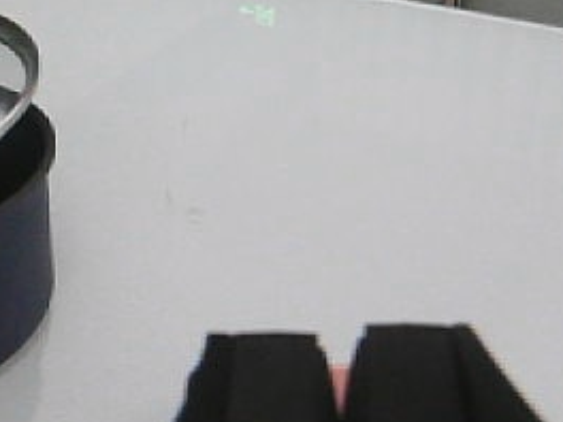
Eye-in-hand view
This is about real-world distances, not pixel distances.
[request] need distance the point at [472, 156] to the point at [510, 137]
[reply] approximately 1.6 in
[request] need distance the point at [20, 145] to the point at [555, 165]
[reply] approximately 13.3 in
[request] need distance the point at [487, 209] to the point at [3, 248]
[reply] approximately 11.5 in
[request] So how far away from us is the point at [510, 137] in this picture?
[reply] approximately 27.2 in
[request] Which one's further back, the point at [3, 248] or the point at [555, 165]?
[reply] the point at [555, 165]
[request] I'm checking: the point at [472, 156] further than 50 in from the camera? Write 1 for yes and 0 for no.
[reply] 0
